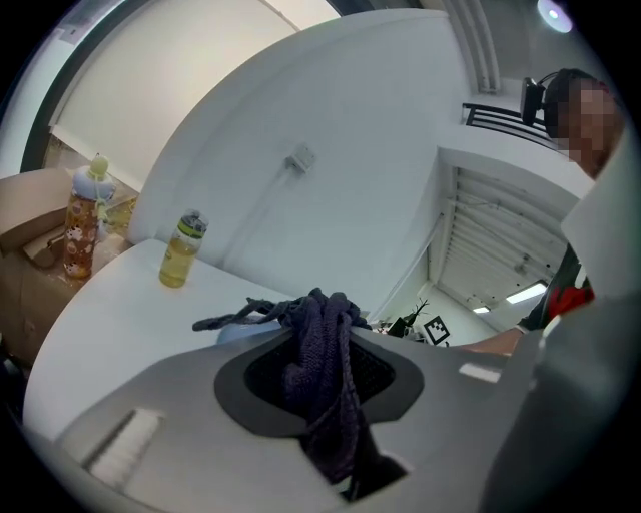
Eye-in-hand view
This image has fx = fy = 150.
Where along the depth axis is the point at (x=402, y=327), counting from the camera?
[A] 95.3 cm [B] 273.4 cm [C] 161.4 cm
[B]
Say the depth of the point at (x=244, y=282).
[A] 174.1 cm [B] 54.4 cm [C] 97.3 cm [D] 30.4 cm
[B]
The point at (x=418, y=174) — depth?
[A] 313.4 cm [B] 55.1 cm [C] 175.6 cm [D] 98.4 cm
[D]
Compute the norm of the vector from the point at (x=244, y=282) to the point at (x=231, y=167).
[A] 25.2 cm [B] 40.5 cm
[B]
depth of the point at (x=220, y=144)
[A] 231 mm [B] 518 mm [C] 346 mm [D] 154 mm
[C]
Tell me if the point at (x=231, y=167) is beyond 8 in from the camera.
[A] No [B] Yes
[B]
